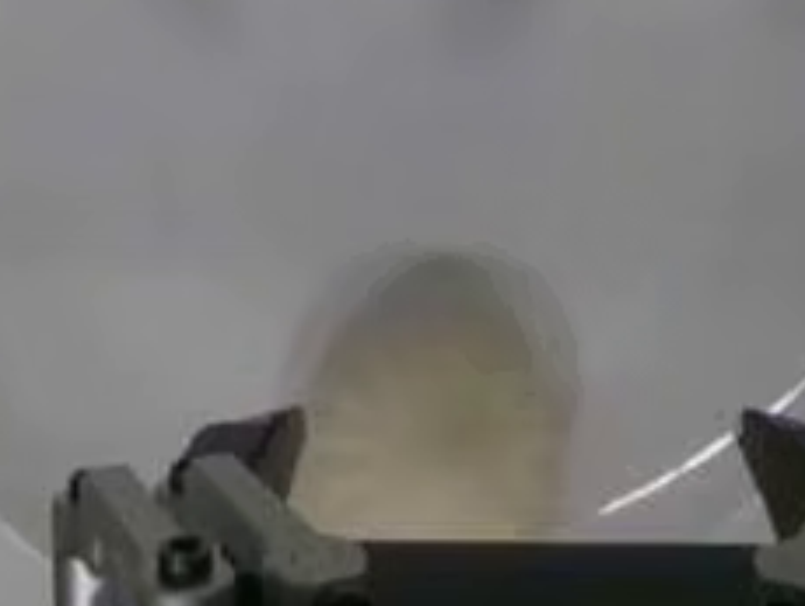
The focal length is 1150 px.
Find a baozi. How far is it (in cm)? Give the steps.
Location: (439, 390)
Endpoints: (302, 397), (575, 397)
Apparent size = 575 - 302 = 273 px
Real size ≈ 8.3 cm
Depth = focal length · real size / apparent size = 1150 · 8.3 / 273 = 35.0 cm
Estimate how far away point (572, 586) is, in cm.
15.6
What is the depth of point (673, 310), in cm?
35.7
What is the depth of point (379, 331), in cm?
34.3
